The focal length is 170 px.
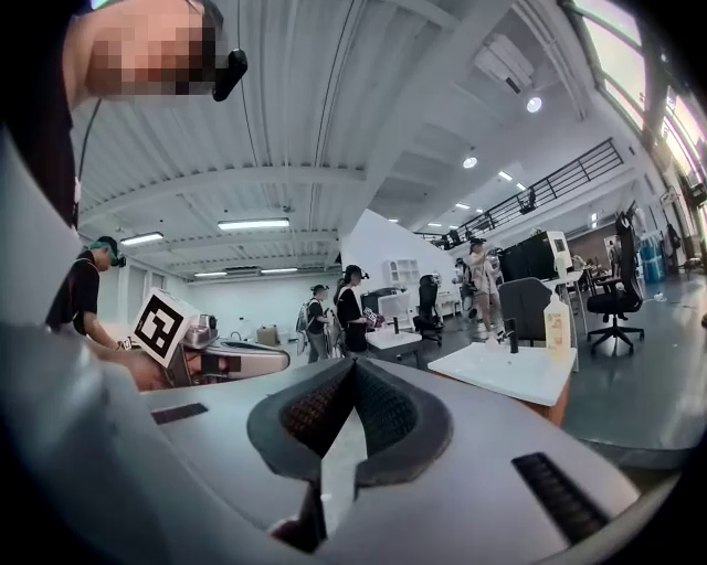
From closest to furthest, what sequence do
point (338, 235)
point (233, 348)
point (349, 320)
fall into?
point (233, 348) → point (349, 320) → point (338, 235)

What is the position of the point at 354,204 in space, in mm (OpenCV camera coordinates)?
(-22, -1185, 2609)

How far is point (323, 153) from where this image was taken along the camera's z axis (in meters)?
1.738

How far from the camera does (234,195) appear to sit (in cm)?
207.0

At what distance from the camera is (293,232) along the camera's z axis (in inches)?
143.03

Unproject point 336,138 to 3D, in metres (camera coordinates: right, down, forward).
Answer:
(-0.212, -1.545, 1.543)

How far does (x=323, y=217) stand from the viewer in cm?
326.4

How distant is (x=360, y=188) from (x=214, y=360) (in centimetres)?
250.5

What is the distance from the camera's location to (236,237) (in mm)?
3302

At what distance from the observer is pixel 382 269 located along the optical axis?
166.85 inches

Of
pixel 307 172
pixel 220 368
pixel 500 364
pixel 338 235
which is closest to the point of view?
pixel 220 368

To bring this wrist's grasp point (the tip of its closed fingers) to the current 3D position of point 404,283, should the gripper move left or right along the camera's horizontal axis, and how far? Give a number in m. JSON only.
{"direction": "right", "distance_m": 1.341}

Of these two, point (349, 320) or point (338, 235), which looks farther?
point (338, 235)

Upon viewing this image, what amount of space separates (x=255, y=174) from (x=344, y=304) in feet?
6.172

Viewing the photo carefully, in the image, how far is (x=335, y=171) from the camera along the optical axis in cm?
196.9

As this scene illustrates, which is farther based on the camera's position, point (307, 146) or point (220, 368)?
point (307, 146)

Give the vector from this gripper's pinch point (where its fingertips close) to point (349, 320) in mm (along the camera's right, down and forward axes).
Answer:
(-48, 368, 1465)

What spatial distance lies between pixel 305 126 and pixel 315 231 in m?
2.566

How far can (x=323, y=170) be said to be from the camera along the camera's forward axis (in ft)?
6.318

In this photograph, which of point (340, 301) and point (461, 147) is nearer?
point (340, 301)

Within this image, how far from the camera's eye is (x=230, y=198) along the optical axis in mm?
2090

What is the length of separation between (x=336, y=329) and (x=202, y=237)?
3884mm

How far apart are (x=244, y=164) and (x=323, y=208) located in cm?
151.9

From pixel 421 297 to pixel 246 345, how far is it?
8.703ft

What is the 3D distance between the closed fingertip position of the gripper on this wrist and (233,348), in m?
0.164

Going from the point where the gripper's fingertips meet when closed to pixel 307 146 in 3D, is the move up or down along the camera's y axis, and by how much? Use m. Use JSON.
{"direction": "up", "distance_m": 1.553}

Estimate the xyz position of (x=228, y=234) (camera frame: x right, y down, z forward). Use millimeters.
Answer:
(-2874, -958, 3181)
